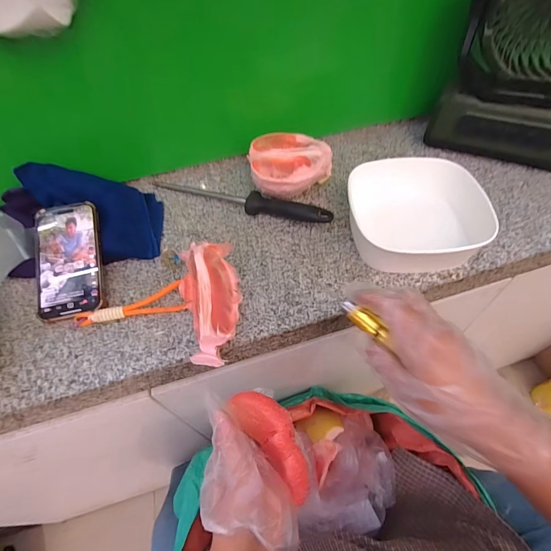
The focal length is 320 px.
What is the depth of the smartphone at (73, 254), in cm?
39.3
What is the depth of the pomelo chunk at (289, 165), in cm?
47.7
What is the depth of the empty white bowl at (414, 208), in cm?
41.5
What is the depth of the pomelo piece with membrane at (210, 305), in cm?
34.8
